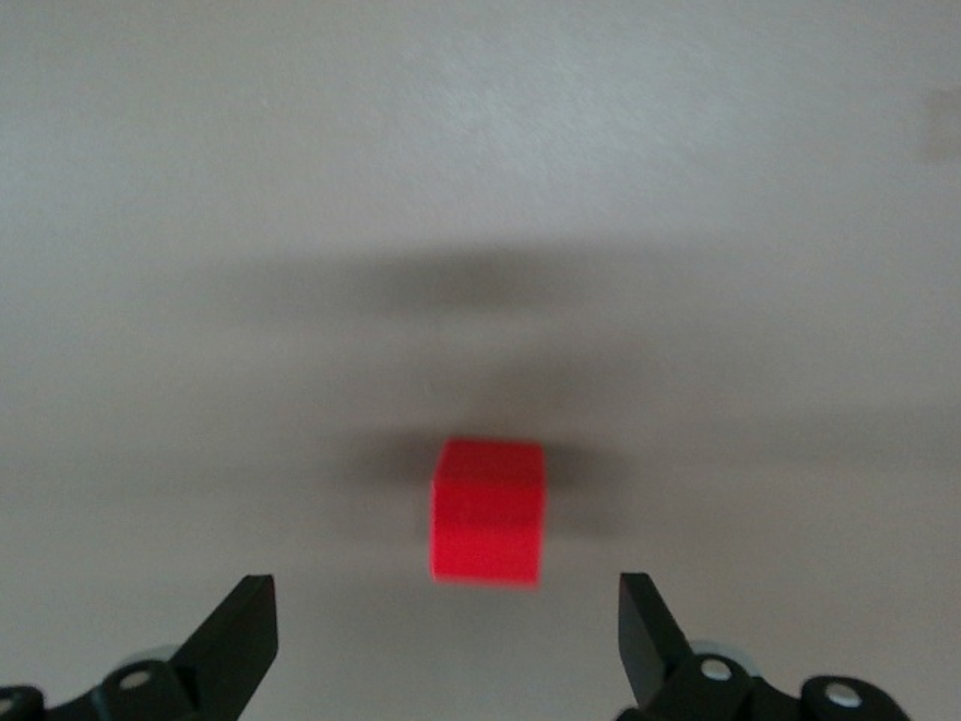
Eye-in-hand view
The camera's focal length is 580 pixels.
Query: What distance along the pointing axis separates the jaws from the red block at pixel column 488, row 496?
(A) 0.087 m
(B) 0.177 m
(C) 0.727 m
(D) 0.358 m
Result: (A)
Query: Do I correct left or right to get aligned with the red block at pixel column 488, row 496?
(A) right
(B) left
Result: (A)
